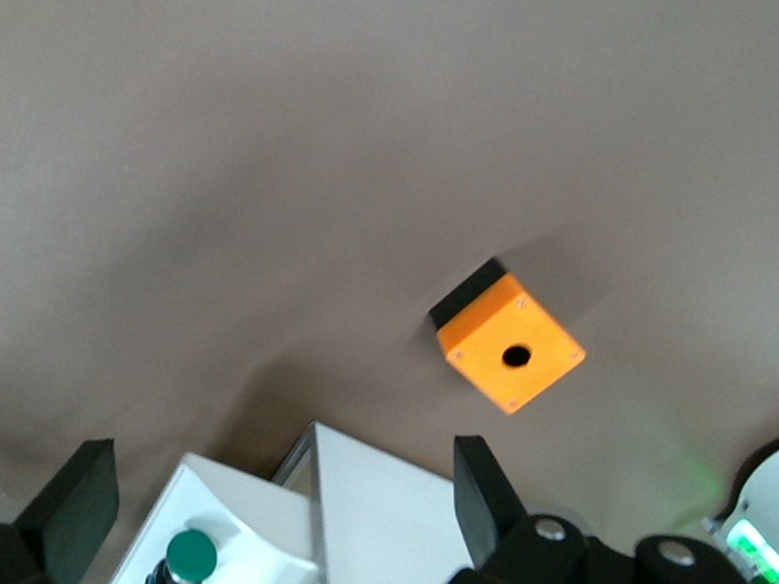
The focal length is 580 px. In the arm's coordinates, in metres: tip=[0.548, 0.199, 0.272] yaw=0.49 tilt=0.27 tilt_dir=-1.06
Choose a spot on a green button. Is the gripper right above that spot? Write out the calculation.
Green button: pixel (192, 552)
Where the gripper would land: (300, 177)
Gap right in the image ≈ -0.075 m
Gap up in the image ≈ -0.217 m
Image right, in the arm's axes = (cos(yaw), sin(yaw)) = (cos(0.49), sin(0.49)) = (0.882, 0.471)
Image up, in the arm's axes = (-sin(yaw), cos(yaw)) = (-0.471, 0.882)
Move = gap right · image right + gap up · image up = -0.075 · (0.882, 0.471) + (-0.217) · (-0.471, 0.882) = (0.036, -0.227) m
Target = tip + move = (0.548, 0.199) + (0.036, -0.227) = (0.584, -0.028) m
Distance to move = √(0.036² + (-0.227)²) = 0.230 m
Lined up (within 0.02 m)? 0.230 ≥ 0.02, so no
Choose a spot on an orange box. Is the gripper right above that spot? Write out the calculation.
Orange box: pixel (499, 337)
Where the gripper would land: (300, 177)
Gap right in the image ≈ 0.139 m
Gap up in the image ≈ -0.103 m
Image right, in the arm's axes = (cos(yaw), sin(yaw)) = (cos(0.49), sin(0.49)) = (0.882, 0.471)
Image up, in the arm's axes = (-sin(yaw), cos(yaw)) = (-0.471, 0.882)
Move = gap right · image right + gap up · image up = 0.139 · (0.882, 0.471) + (-0.103) · (-0.471, 0.882) = (0.171, -0.025) m
Target = tip + move = (0.548, 0.199) + (0.171, -0.025) = (0.719, 0.174) m
Distance to move = √(0.171² + (-0.025)²) = 0.173 m
Lined up (within 0.02 m)? 0.173 ≥ 0.02, so no
